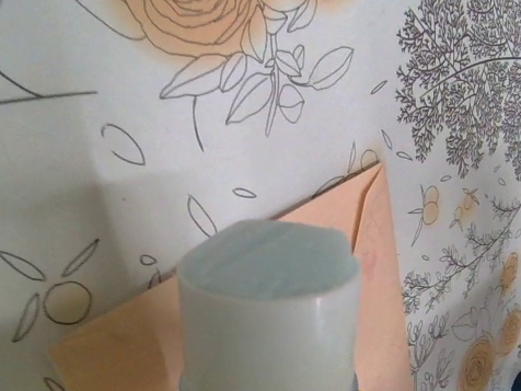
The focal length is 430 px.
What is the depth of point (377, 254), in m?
0.144
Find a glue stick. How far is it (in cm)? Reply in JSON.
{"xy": [269, 289], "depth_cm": 4.7}
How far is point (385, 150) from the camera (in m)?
0.142
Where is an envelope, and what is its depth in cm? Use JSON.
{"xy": [118, 365], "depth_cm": 9.4}
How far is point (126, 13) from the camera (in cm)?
8.3
